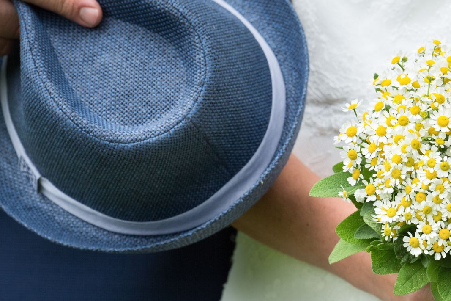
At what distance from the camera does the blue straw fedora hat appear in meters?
0.654 metres
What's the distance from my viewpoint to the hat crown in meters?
0.654 metres
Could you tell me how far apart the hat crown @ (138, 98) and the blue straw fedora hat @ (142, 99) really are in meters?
0.003 metres
